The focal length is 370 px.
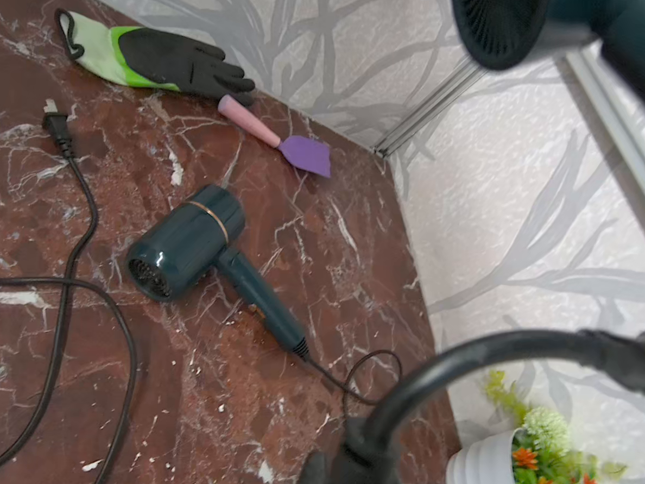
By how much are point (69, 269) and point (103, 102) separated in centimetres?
20.4

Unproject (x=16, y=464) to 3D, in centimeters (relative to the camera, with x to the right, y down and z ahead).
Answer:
(-21.9, 15.0, 27.1)

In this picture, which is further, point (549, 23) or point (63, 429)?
point (63, 429)

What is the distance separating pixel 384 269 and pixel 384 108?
1.188 ft

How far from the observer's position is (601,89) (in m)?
0.530

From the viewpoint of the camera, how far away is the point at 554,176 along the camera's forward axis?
587 mm

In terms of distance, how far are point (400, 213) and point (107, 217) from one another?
0.550 m

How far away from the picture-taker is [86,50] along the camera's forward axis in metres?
0.450

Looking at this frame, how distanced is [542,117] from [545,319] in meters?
0.324

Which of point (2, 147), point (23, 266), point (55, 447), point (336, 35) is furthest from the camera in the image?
point (336, 35)

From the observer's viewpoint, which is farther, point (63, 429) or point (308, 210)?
point (308, 210)

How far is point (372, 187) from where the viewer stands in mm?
749

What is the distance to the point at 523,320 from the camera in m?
0.581

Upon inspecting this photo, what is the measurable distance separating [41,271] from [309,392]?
0.296m

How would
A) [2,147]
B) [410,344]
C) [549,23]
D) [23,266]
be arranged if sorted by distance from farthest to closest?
[410,344] > [2,147] > [23,266] > [549,23]

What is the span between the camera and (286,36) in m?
0.664

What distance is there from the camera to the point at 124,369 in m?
0.339

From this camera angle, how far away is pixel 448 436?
22.43 inches

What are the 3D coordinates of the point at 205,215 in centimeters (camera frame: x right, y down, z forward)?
(-11.9, -2.5, 38.8)

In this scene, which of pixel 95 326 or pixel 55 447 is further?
pixel 95 326

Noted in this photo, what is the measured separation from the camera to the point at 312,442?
419 mm

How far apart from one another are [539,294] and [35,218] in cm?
66.0

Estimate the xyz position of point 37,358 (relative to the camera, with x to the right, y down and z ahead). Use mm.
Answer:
(-228, 88, 305)
